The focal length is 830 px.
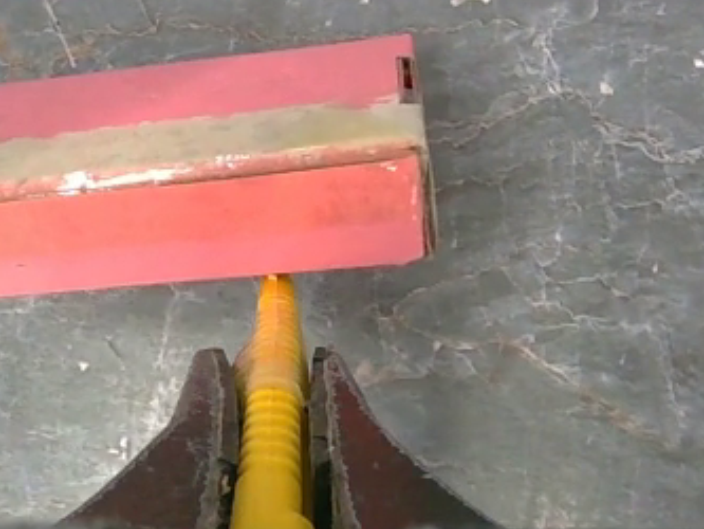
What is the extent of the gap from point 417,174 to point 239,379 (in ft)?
0.174

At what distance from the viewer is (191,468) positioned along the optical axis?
94mm

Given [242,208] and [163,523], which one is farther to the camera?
[242,208]

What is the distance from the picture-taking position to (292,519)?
0.294 feet

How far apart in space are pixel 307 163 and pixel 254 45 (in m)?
0.101

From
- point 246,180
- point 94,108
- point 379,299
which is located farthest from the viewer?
point 379,299

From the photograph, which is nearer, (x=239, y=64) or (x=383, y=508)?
(x=383, y=508)

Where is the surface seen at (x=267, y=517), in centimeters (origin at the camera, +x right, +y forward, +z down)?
(-0.9, 8.9, 2.7)

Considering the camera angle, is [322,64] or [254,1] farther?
[254,1]

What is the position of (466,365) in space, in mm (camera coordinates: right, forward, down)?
(30, 223, 27)

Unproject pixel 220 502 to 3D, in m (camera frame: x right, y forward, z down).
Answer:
(-0.014, 0.088, 0.026)

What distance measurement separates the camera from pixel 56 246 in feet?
0.548

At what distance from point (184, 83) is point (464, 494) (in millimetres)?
128

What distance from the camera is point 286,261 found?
16.8cm

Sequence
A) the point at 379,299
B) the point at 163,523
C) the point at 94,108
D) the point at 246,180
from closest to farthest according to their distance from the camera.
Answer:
the point at 163,523, the point at 246,180, the point at 94,108, the point at 379,299

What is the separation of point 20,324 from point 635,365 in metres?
0.172

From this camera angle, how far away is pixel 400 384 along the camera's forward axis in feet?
0.735

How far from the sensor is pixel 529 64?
23.6 centimetres

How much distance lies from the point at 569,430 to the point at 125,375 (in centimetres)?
12.2

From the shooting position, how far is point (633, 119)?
9.10 inches

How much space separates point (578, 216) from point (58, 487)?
16.2 cm

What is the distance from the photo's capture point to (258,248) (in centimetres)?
16.7

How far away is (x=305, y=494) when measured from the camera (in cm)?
9.7
